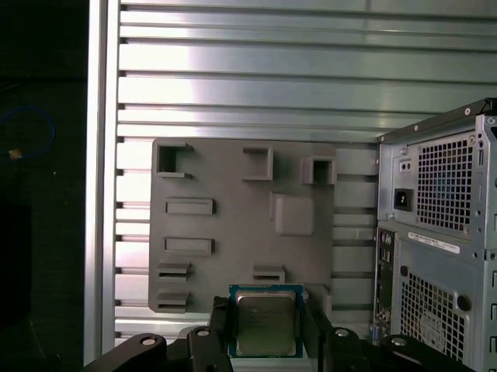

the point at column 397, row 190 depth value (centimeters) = 34.2
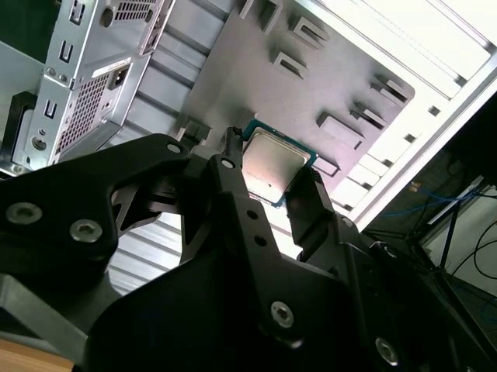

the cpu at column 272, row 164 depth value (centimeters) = 15.8
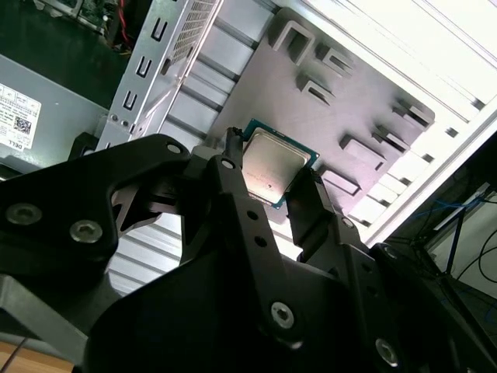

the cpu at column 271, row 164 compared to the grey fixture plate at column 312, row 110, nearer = cpu
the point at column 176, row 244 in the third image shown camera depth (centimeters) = 46.2
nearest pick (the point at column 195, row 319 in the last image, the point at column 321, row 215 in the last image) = point at column 195, row 319 in the last image
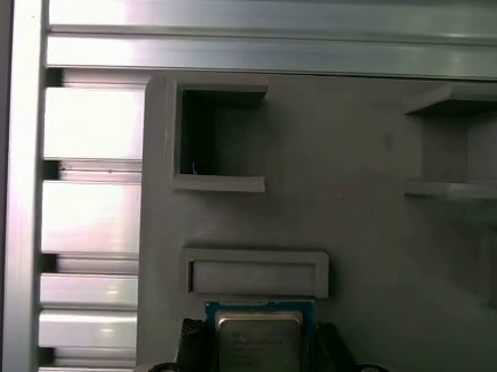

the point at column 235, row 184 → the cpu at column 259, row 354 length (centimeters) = 5.6
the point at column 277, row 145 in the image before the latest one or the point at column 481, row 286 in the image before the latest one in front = point at column 277, row 145 in the image before the latest one
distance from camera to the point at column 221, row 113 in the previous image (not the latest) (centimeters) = 35.6
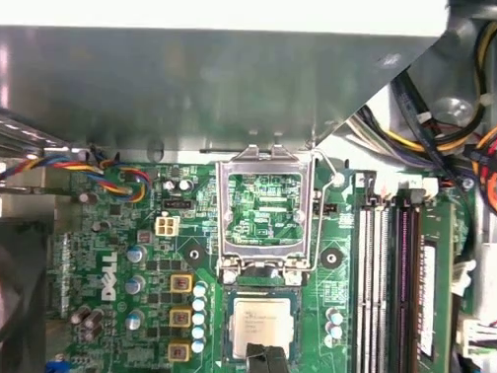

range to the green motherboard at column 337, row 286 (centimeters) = 21.3
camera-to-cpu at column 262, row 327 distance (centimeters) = 20.3
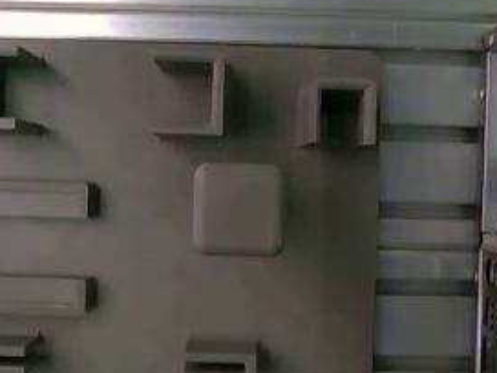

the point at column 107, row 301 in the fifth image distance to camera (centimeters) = 21.0
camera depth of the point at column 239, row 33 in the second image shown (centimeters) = 31.4
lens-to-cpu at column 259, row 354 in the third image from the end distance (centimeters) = 15.1
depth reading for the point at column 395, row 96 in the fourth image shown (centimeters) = 18.8
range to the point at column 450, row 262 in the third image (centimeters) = 118.2
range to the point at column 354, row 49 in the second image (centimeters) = 32.0
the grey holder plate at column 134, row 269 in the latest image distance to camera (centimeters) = 36.6
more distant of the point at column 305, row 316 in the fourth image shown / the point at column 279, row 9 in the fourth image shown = point at column 279, row 9 in the fourth image shown
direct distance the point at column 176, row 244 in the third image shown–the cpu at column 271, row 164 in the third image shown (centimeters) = 34.5
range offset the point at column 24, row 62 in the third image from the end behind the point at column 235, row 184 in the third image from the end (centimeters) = 3.8
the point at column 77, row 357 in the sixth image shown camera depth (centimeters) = 36.7
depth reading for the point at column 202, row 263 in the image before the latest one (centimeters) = 21.2
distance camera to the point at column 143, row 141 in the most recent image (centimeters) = 36.5
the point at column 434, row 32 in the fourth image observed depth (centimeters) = 19.6
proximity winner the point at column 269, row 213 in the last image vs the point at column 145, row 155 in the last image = point at column 269, row 213 in the last image
